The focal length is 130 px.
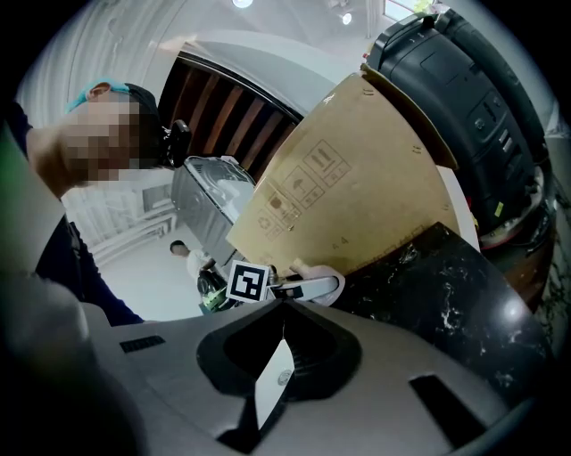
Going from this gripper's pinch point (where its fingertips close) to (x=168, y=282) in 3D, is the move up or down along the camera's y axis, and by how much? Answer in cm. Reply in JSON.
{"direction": "down", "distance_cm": 80.1}

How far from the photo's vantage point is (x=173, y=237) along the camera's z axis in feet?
6.76

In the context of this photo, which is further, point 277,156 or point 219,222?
point 219,222

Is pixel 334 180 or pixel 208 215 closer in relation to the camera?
pixel 334 180

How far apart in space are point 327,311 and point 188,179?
3.589 ft

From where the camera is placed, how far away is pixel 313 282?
21.2 centimetres

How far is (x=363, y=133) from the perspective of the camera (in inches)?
6.70

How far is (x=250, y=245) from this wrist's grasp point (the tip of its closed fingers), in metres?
0.28

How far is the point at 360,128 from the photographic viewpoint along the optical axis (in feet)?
0.55

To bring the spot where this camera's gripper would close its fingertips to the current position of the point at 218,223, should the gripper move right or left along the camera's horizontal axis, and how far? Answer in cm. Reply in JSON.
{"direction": "left", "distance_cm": 43.4}

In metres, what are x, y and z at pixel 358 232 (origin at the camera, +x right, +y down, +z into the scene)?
(0.144, 0.005, 0.246)

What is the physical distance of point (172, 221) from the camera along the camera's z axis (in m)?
1.96

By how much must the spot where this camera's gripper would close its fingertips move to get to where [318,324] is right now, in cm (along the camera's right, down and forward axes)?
(2.6, 0.2, -3.9)

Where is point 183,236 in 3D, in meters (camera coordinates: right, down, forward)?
(-1.926, 0.128, 2.194)

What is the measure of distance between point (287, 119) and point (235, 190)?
1.28 m

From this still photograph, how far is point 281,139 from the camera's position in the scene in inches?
64.49

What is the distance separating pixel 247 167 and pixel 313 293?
6.376ft

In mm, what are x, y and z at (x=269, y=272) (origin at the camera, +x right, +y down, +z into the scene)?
(-26, 75, 224)

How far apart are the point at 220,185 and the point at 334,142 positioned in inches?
34.71

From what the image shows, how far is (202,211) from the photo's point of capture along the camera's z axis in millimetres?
861

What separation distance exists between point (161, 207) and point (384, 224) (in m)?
2.52

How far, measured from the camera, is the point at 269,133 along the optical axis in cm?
146.9

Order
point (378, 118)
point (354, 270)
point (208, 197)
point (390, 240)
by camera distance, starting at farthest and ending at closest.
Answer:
1. point (208, 197)
2. point (354, 270)
3. point (390, 240)
4. point (378, 118)

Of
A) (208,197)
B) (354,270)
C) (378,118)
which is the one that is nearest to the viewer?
(378,118)

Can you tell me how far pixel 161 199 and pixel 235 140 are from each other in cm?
142.6

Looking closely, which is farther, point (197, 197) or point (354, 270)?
point (197, 197)

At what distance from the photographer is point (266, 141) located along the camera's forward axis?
1538 mm
